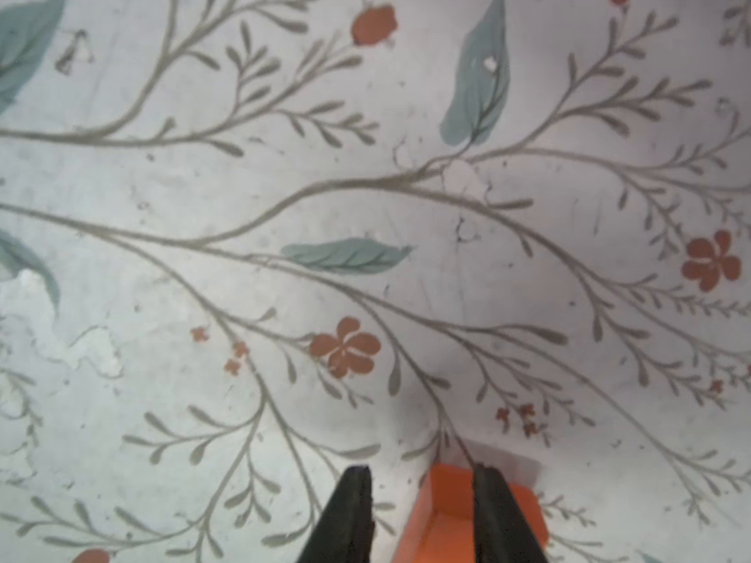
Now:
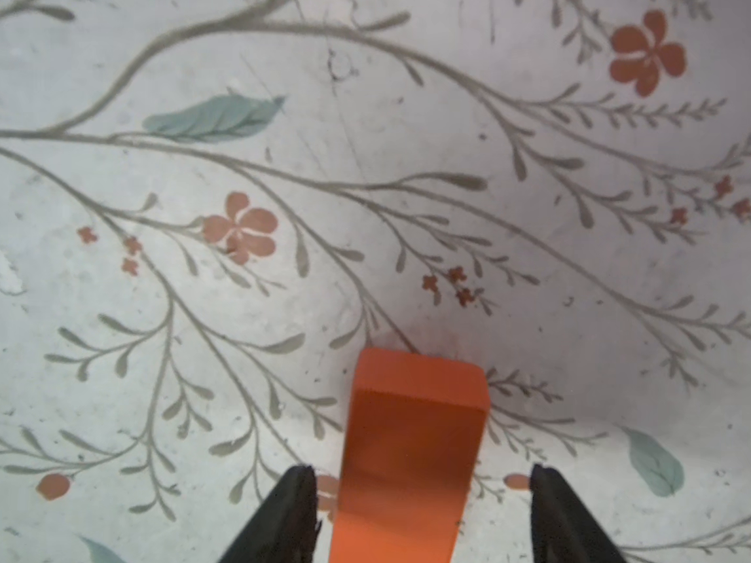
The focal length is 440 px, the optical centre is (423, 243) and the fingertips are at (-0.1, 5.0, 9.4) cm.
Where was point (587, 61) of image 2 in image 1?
[666, 258]
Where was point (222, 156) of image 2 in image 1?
[345, 286]
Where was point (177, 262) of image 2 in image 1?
[278, 369]
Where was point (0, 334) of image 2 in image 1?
[83, 411]
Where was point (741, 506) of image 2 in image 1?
out of view
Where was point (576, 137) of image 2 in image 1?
[647, 314]
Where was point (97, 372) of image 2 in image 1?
[171, 457]
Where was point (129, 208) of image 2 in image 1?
[247, 317]
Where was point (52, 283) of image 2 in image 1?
[150, 372]
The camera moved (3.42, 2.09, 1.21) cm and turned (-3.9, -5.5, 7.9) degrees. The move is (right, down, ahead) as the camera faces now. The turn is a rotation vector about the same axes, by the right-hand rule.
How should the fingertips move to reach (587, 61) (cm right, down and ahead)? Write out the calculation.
Match in image 1: (666, 258)
Lens distortion: small
Without the rotation = (666, 258) rotated by (3.9, 5.5, -7.9) degrees = (723, 189)
Disparity in x = 723 − 587 = 136 px
Pixels from centre = 723 − 423 = 300 px
Depth = (focal length × move right − pixels from centre × move ahead) ÷ disparity = (440 × 3.42 − 300 × 1.21) ÷ 136 = (1504.8 − 363) ÷ 136 = 1141.8 ÷ 136 = 8.4 cm
Right of the camera ≈ 3.1 cm
Down from the camera ≈ -3.3 cm
From the fingertips = (right, down, depth) − fingertips = (3.1, -3.3, 8.4) − (-0.1, 5.0, 9.4) = (3.2, -8.3, -1.0) cm
Between the fingers? no
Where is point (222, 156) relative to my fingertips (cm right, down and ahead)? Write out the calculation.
Match in image 1: (345, 286)
Lens distortion: small
Without the rotation = (345, 286) rotated by (3.9, 5.5, -7.9) degrees = (393, 263)
Disparity in x = 393 − 222 = 171 px
Pixels from centre = 393 − 423 = -30 px
Depth = (focal length × move right − pixels from centre × move ahead) ÷ disparity = (440 × 3.42 − (-30) × 1.21) ÷ 171 = (1504.8 − (-36.3)) ÷ 171 = 1541.1 ÷ 171 = 9.0 cm
Right of the camera = (x − centre x) × depth ÷ focal length = (222 − 423) × 9.0 ÷ 440 = -4.1 cm
Down from the camera = (y − centre y) × depth ÷ focal length = (156 − 243) × 9.0 ÷ 440 = -1.8 cm
From the fingertips = (right, down, depth) − fingertips = (-4.1, -1.8, 9.0) − (-0.1, 5.0, 9.4) = (-4.0, -6.8, -0.4) cm
Between the fingers? no
